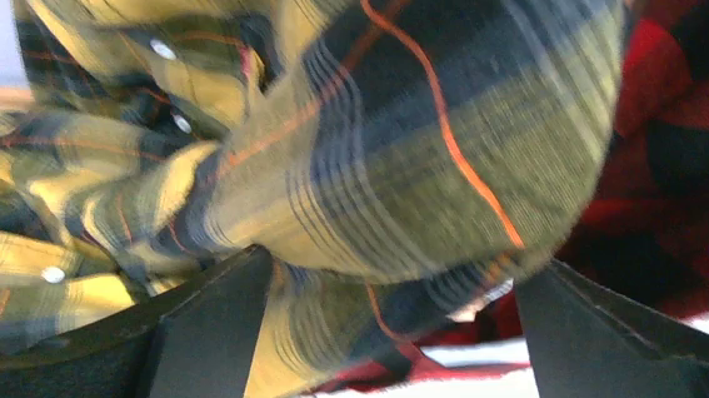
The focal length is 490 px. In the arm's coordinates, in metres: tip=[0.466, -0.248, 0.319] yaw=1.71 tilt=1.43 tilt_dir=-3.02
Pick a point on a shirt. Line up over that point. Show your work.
Shirt: pixel (412, 115)
Going straight down, the gripper lands at: (391, 257)
Gap right in the image ≈ -0.003 m
Gap up in the image ≈ 0.006 m
Image right, in the arm's axes = (cos(yaw), sin(yaw)) = (cos(1.71), sin(1.71)) = (-0.139, 0.990)
Image up, in the arm's axes = (-sin(yaw), cos(yaw)) = (-0.990, -0.139)
Move = gap right * image right + gap up * image up = -0.003 * (-0.139, 0.990) + 0.006 * (-0.990, -0.139) = (-0.006, -0.004) m
New position = tip + move = (0.466, -0.248) + (-0.006, -0.004) = (0.460, -0.252) m
Length of the move = sqrt((-0.006)^2 + (-0.004)^2) = 0.007 m
Lined up before the move (within 0.02 m)? 0.007 < 0.02, so yes
